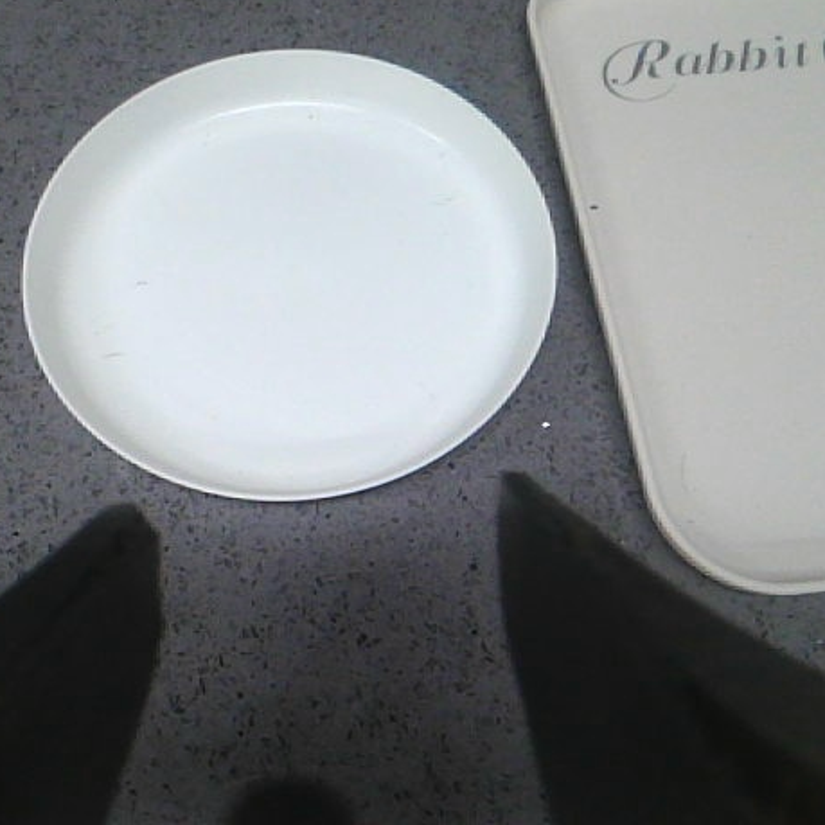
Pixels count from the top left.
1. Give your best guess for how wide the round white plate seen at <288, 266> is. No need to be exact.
18 cm
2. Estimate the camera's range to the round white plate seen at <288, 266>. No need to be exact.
33 cm
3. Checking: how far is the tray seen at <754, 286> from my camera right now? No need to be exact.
31 cm
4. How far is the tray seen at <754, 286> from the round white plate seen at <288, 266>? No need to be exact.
17 cm
